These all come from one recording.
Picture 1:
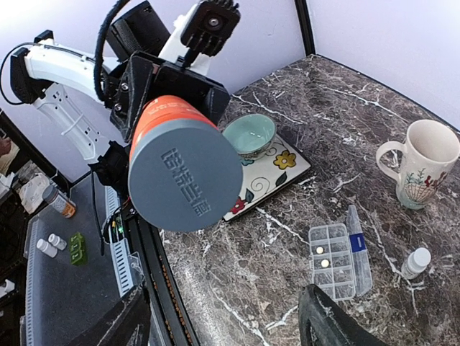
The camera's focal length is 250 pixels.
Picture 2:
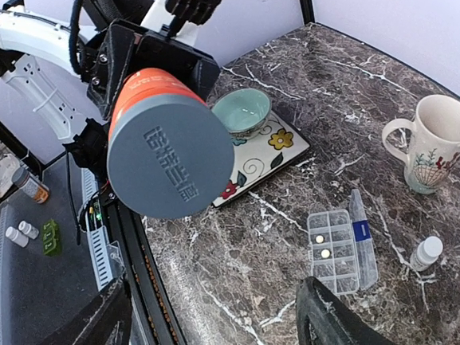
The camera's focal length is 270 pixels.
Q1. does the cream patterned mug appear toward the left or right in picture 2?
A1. Right

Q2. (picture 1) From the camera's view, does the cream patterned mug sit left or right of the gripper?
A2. Right

